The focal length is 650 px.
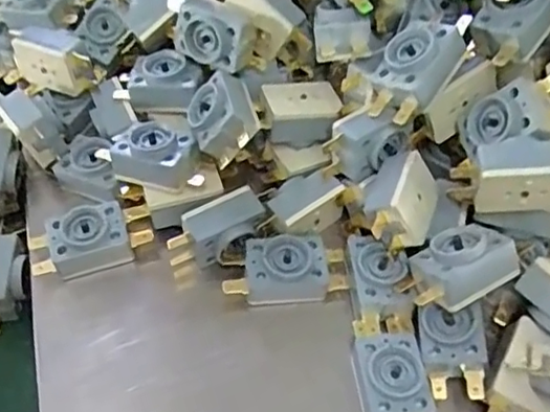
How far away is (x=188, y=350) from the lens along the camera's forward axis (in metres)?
0.29

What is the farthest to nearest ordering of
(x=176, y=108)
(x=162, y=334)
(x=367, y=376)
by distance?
1. (x=176, y=108)
2. (x=162, y=334)
3. (x=367, y=376)

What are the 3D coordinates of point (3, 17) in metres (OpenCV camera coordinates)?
(-0.158, -0.110, 0.371)

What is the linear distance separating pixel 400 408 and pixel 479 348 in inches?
1.66

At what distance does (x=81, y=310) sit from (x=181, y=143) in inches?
3.64

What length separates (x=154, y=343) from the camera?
0.29m

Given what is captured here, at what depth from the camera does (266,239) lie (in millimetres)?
300

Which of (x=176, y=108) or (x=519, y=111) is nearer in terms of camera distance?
(x=519, y=111)

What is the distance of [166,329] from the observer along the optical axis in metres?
0.29

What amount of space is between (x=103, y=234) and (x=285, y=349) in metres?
0.10

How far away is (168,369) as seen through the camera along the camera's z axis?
0.28m

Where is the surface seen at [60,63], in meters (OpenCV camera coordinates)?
(-0.112, -0.074, 0.331)

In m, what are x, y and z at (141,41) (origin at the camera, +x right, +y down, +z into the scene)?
(-0.070, -0.087, 0.339)

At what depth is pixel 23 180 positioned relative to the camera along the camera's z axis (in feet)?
1.11

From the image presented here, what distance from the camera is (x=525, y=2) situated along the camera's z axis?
288 mm

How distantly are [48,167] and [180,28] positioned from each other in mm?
99

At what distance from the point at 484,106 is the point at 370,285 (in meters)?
0.10

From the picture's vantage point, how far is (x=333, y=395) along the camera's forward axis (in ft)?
0.92

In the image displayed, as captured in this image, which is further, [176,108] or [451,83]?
[176,108]

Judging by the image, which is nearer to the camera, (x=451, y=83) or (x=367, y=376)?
(x=367, y=376)

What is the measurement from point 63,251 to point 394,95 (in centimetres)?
16.9

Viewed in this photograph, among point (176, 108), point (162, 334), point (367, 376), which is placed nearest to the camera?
point (367, 376)

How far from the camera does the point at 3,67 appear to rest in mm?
378
